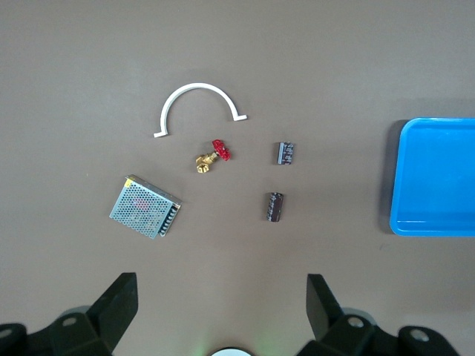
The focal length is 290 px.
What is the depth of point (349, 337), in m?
0.096
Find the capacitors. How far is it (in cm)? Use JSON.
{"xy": [274, 207], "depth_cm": 63.5}
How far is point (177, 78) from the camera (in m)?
0.606
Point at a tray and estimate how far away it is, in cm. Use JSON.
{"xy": [434, 223], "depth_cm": 67.0}
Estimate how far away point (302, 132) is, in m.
0.632
